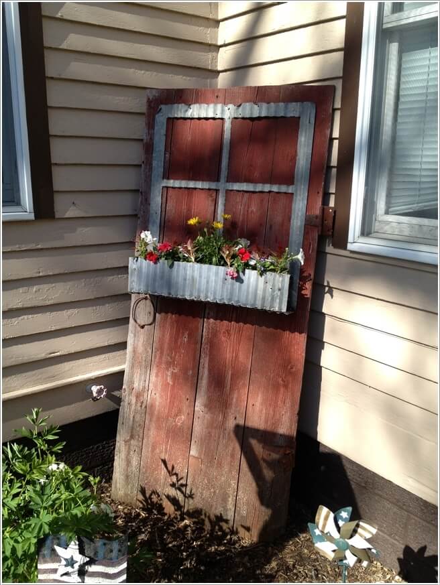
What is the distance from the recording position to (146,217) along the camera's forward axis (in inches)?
120

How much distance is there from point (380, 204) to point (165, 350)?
1365 mm

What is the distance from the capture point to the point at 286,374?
2.72m

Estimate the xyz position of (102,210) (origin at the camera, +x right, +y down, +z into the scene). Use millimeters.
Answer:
(-649, -454, 3006)

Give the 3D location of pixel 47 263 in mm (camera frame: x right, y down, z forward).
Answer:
(-904, -152, 2848)

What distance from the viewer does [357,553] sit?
2.17 meters

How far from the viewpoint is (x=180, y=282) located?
272 cm

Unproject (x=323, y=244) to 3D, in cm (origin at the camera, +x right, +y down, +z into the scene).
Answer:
(53, -25, 275)

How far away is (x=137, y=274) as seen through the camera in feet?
9.28

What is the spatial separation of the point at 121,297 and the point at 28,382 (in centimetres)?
70

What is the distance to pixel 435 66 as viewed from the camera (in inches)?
88.5

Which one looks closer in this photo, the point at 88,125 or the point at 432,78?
the point at 432,78

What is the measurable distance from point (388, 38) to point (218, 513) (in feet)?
8.11

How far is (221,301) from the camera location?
8.71 ft

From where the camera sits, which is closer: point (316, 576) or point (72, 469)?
point (316, 576)

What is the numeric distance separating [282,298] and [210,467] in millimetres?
1043

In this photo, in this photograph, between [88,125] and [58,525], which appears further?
[88,125]

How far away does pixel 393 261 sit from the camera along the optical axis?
2441 mm

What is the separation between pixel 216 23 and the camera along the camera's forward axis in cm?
319

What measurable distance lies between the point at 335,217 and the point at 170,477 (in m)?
1.67

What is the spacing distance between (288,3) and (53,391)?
2397 mm
